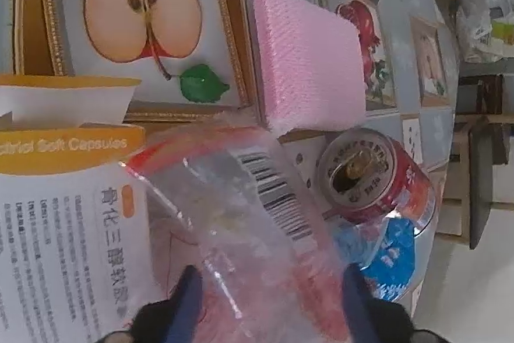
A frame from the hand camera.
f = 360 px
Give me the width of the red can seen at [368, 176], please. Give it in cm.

6.0 centimetres

